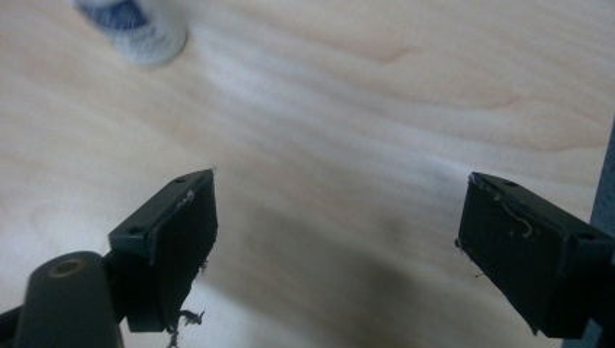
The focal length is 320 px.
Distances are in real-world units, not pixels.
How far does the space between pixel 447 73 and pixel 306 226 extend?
3.64 inches

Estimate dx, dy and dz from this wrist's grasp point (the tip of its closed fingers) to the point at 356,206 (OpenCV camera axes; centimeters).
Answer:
(1.1, 0.6, 1.2)

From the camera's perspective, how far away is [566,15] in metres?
0.149

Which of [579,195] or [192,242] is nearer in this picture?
[192,242]

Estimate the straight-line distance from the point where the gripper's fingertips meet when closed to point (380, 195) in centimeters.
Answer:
2.5

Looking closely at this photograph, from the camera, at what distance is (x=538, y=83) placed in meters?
0.141

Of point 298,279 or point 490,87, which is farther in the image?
point 490,87

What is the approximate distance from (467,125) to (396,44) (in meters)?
0.048

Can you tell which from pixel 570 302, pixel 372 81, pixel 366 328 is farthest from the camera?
pixel 372 81

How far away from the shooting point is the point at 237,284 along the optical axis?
0.116 metres

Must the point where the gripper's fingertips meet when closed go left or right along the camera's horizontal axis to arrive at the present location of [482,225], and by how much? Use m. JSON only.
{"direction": "right", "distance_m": 0.039}

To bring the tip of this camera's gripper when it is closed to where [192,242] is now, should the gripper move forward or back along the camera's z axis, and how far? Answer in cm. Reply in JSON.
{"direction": "back", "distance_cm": 3.2}

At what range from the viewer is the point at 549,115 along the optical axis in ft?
0.453

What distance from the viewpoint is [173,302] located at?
7.1 centimetres

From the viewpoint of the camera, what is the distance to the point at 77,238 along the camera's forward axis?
0.117 metres

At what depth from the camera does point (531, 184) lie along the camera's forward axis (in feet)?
0.429

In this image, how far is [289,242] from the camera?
12.0cm

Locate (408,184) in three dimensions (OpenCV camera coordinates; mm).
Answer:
(41, 5, 128)

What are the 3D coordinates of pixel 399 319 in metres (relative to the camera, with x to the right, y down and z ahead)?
(0.034, 0.054, 0.116)

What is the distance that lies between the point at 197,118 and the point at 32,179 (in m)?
0.067

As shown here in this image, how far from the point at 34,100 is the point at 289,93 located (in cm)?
10.4

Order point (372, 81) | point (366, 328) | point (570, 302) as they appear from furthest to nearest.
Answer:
point (372, 81)
point (366, 328)
point (570, 302)

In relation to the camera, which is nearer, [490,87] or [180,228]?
[180,228]

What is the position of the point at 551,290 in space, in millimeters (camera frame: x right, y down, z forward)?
(50, 24, 64)

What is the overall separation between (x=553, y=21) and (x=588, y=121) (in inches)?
2.00

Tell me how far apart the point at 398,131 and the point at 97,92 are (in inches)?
4.97

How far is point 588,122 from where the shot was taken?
0.138m
